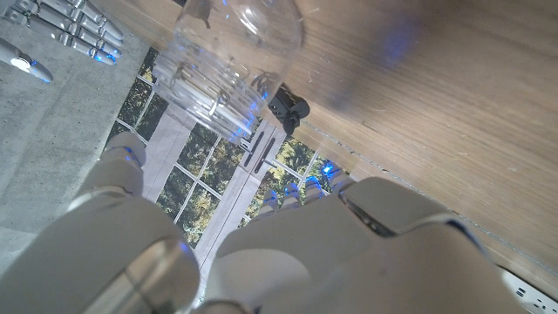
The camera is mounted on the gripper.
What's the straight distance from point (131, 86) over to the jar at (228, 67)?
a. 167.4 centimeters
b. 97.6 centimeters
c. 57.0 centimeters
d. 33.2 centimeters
b.
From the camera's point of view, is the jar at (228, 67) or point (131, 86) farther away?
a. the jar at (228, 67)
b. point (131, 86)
b.
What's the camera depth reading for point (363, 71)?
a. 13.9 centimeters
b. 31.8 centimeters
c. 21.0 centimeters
a.
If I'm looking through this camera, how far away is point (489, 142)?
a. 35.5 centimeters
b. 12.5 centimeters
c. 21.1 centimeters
b.
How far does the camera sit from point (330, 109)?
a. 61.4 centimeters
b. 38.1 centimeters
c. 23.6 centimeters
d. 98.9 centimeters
c.
